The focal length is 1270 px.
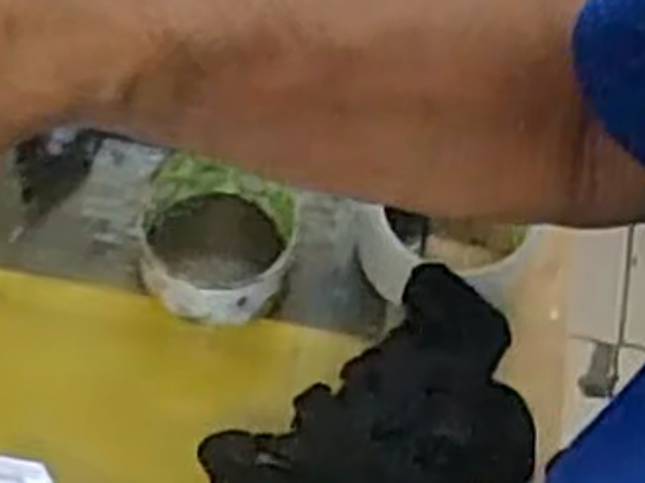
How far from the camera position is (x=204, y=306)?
2.020 feet

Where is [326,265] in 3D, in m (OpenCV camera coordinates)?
(0.002, 0.012, 0.649)

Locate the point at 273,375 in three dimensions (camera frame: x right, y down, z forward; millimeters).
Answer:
(-26, 71, 670)

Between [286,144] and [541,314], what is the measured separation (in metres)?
0.290

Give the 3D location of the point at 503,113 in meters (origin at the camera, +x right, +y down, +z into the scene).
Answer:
(0.060, -0.043, 0.426)

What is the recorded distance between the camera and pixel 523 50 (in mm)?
434

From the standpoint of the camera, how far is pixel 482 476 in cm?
58.2

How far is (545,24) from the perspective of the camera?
0.445 m

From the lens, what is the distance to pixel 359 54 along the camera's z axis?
0.394 meters

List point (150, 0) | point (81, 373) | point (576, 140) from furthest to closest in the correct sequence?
point (81, 373) → point (576, 140) → point (150, 0)

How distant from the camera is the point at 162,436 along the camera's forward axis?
0.647 meters

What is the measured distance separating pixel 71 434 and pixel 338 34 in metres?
0.330

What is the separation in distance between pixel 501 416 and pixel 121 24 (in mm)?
314

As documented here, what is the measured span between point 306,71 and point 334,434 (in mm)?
248

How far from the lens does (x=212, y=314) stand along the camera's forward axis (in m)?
0.620

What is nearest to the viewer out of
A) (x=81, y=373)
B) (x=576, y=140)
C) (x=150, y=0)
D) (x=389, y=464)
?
(x=150, y=0)

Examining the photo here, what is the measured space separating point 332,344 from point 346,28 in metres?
0.304

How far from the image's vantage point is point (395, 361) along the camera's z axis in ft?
1.958

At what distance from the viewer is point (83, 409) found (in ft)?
2.152

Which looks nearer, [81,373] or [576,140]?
[576,140]

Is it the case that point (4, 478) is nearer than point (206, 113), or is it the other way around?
point (206, 113)

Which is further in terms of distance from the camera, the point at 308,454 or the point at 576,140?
the point at 308,454
